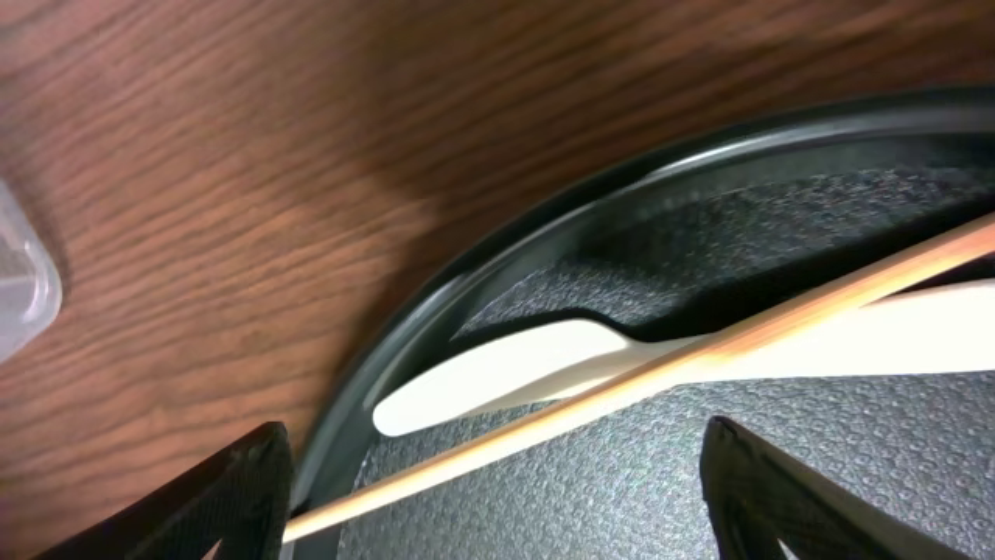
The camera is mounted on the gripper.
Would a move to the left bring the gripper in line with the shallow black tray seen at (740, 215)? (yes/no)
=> no
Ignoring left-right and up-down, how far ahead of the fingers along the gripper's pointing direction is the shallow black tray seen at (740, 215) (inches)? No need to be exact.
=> 2
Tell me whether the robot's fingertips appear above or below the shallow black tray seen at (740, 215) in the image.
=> below
